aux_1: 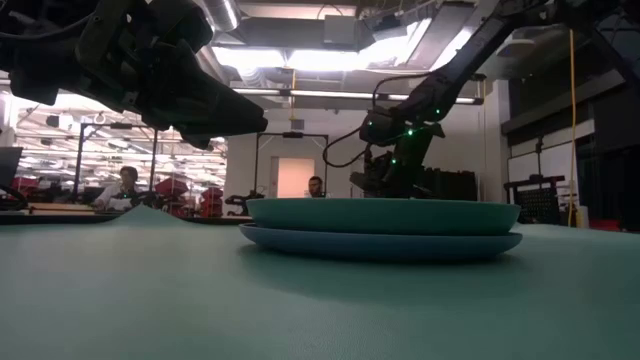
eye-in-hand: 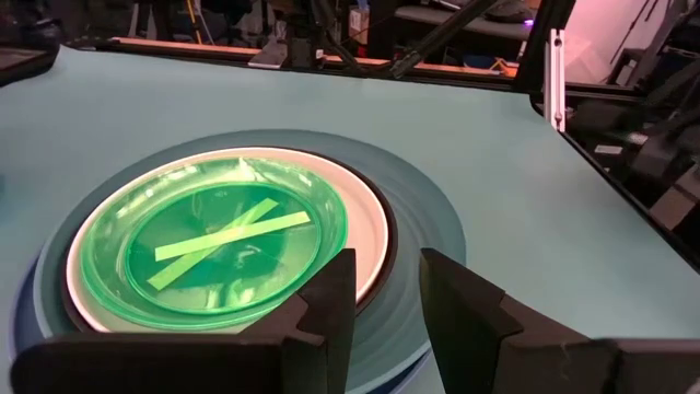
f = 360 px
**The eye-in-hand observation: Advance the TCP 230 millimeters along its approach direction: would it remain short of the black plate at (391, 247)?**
no

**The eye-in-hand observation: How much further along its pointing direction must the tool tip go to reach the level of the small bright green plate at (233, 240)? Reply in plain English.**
About 113 millimeters along the axis.

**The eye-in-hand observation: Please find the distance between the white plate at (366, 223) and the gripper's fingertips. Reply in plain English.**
133 millimeters in a straight line.

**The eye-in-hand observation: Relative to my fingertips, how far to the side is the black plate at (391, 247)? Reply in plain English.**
For the black plate at (391, 247): 13 millimeters right.

